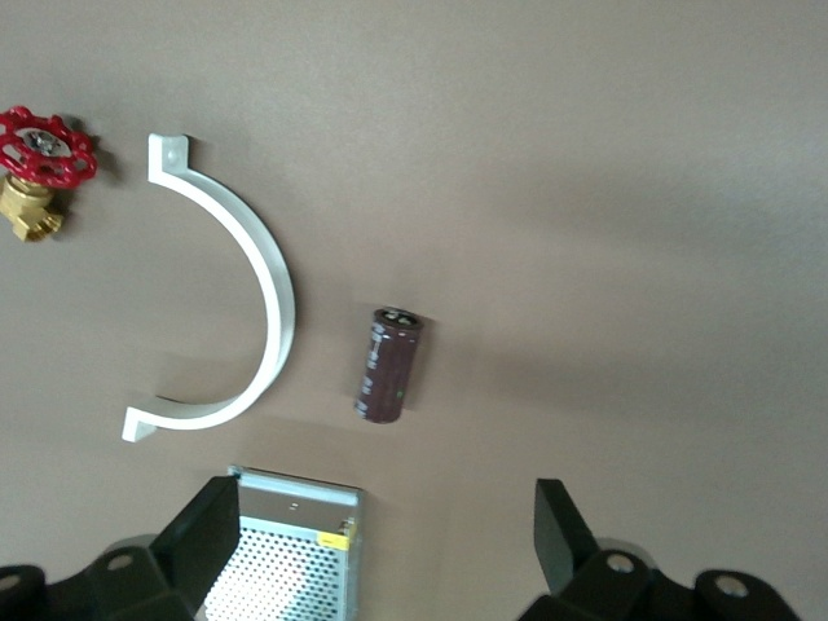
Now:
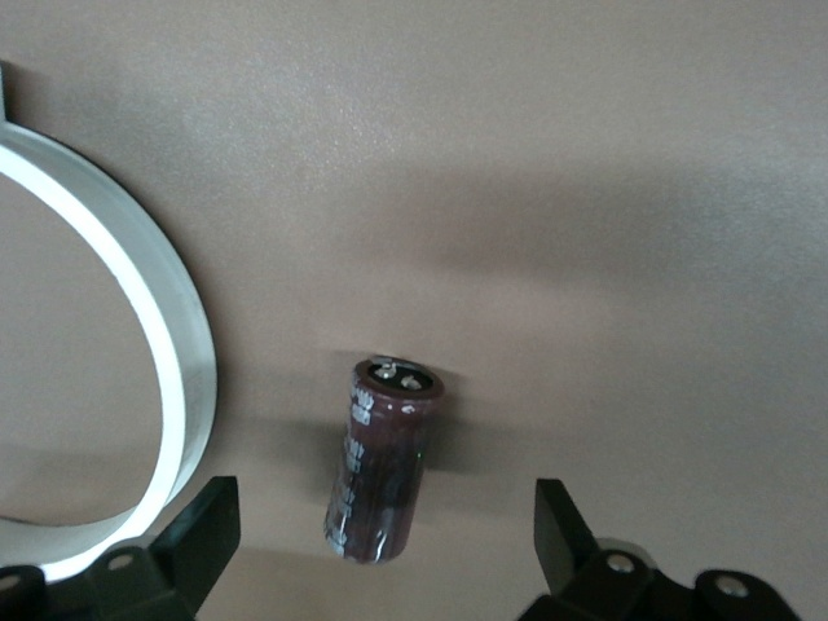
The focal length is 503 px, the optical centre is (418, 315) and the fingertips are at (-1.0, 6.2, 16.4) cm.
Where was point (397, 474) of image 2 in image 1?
[396, 372]
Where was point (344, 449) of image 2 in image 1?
[367, 357]
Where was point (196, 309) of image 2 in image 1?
[286, 276]
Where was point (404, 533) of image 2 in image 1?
[399, 408]
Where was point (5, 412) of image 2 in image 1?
[170, 333]
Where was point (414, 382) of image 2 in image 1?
[407, 321]
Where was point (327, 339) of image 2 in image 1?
[359, 296]
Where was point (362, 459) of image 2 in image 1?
[377, 362]
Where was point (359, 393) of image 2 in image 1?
[376, 325]
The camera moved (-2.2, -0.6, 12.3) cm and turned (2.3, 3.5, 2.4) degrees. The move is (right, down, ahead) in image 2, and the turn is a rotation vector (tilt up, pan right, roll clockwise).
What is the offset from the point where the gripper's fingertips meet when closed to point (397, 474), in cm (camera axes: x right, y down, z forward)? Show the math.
Same point in image 1: (396, 372)
Lens distortion: small
Corrected for the turn = (396, 372) rotated by (-2.3, -3.5, -2.4) degrees = (368, 394)
Disparity in y = 394 − 474 = -80 px
Pixels from centre = 394 − 315 = 79 px
Depth = (focal length × move down − pixels from centre × move ahead) / disparity = (503 × (-0.6) − 79 × 12.3) / (-80) = (-301.8 − 971.7) / (-80) = -1273.5 / (-80) = 15.9 cm
Right of the camera = (x − centre x) × depth / focal length = (397 − 418) × 15.9 / 503 = -0.7 cm
Down from the camera = (y − centre y) × depth / focal length = (474 − 315) × 15.9 / 503 = 5.0 cm
From the fingertips = (right, down, depth) − fingertips = (-0.7, 5.0, 15.9) − (-1.0, 6.2, 16.4) = (0.3, -1.2, -0.5) cm
Between the fingers? maybe
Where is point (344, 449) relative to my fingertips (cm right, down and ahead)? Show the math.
Same point in image 1: (367, 357)
Lens distortion: small
Corrected for the turn = (367, 357) rotated by (-2.3, -3.5, -2.4) degrees = (338, 381)
Disparity in y = 381 − 449 = -68 px
Pixels from centre = 381 − 315 = 66 px
Depth = (focal length × move down − pixels from centre × move ahead) / disparity = (503 × (-0.6) − 66 × 12.3) / (-68) = (-301.8 − 811.8) / (-68) = -1113.6 / (-68) = 16.4 cm
Right of the camera = (x − centre x) × depth / focal length = (344 − 418) × 16.4 / 503 = -2.4 cm
Down from the camera = (y − centre y) × depth / focal length = (449 − 315) × 16.4 / 503 = 4.4 cm
From the fingertips = (right, down, depth) − fingertips = (-2.4, 4.4, 16.4) − (-1.0, 6.2, 16.4) = (-1.4, -1.8, 0.0) cm
Between the fingers? no
